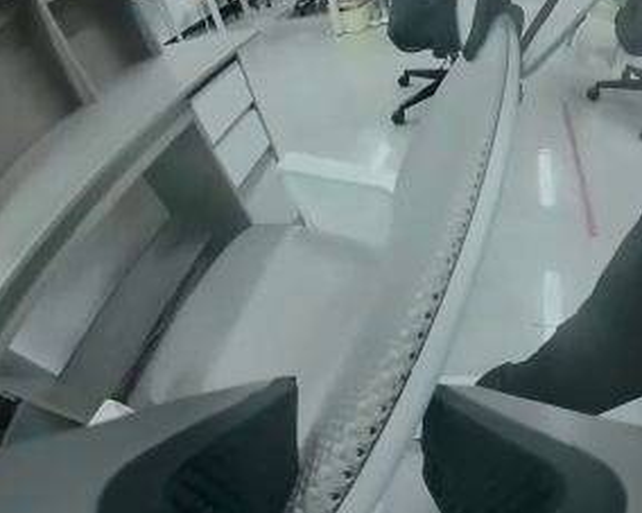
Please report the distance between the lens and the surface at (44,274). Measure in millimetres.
roughly 480 mm
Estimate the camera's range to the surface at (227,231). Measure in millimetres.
roughly 1095 mm
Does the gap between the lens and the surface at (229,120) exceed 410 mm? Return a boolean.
true
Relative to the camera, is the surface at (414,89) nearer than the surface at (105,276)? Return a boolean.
false
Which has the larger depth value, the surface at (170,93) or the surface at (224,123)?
the surface at (224,123)
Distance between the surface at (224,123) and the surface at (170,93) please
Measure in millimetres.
roughly 192 mm
